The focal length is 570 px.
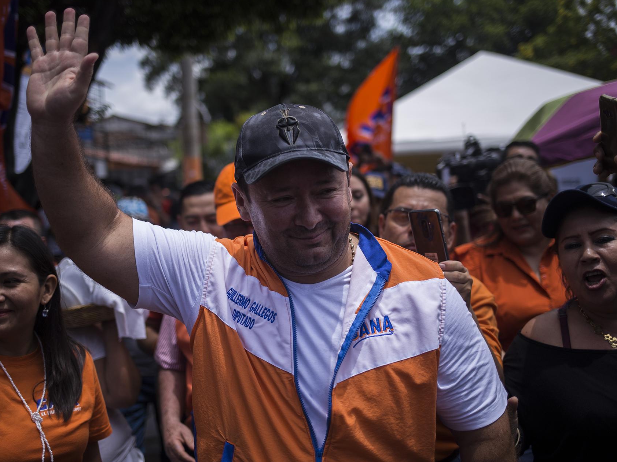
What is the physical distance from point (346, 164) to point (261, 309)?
51cm

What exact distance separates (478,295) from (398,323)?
0.90 meters

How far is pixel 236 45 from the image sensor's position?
24.3 metres

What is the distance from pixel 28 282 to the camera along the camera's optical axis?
2.38 meters

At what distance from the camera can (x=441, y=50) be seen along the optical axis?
88.0 feet

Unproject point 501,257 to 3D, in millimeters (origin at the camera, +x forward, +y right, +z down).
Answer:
(3171, 1052, 147)

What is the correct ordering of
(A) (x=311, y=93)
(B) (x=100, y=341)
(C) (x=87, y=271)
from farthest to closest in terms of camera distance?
(A) (x=311, y=93), (B) (x=100, y=341), (C) (x=87, y=271)

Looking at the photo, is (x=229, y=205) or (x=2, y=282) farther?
(x=229, y=205)

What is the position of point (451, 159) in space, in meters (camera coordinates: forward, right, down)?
(4.70, 1.16, -0.59)

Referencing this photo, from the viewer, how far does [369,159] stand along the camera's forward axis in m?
6.39

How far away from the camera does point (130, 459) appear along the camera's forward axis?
2.96 meters

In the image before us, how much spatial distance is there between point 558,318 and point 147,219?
297 centimetres

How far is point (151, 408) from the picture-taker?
6315mm

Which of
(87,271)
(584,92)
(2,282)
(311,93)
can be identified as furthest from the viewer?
(311,93)

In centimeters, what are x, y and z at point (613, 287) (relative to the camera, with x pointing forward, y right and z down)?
(227, 118, 22)

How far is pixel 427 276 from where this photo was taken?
71.4 inches

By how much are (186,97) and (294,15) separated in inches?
197

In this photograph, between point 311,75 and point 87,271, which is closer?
point 87,271

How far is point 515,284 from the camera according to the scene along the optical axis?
3.02 meters

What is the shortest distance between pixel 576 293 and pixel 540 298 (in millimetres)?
575

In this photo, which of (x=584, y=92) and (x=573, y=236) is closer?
(x=573, y=236)

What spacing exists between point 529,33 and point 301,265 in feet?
51.3

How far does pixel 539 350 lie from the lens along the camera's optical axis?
2.37 m
